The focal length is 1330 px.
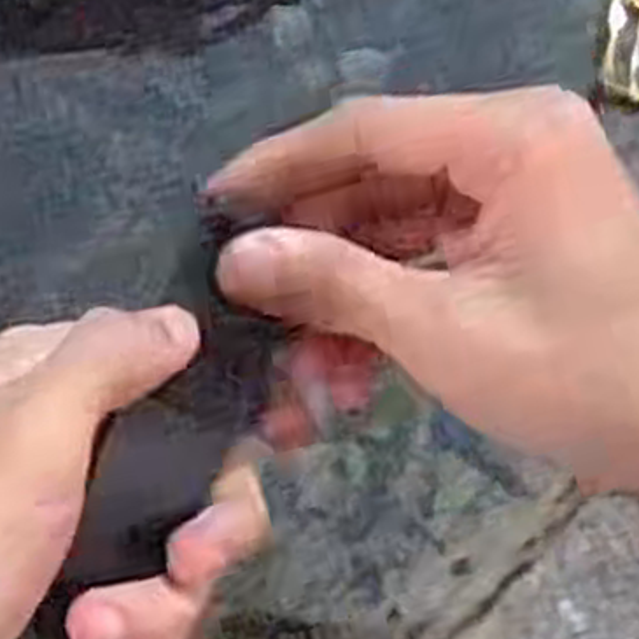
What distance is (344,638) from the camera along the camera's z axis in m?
0.405

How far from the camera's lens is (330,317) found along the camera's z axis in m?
0.294

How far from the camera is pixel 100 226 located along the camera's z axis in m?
0.430

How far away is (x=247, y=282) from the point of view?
11.53 inches

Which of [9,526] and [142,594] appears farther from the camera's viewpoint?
[142,594]

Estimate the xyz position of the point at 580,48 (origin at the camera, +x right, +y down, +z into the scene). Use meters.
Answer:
(0.091, -0.095, 0.467)

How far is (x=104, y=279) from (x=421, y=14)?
0.149 m

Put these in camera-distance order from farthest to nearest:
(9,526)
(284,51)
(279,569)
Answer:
(284,51), (279,569), (9,526)

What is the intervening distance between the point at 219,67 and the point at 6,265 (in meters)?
0.099

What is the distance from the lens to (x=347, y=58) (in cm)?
46.4

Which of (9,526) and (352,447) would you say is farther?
(352,447)

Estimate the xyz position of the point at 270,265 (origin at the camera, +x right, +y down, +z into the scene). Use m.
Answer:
(-0.011, -0.012, 0.292)

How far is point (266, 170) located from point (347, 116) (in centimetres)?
2.2

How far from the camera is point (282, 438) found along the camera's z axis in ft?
1.366

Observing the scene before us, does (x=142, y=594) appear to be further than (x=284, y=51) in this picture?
No

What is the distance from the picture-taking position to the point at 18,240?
427 millimetres

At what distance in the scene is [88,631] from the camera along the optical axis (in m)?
0.291

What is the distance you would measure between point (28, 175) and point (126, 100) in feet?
0.136

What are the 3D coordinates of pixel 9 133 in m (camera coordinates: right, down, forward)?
(-0.103, -0.062, 0.432)

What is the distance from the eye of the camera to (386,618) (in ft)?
1.345

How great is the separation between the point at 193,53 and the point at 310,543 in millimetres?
167

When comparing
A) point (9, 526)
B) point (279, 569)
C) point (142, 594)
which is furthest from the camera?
point (279, 569)
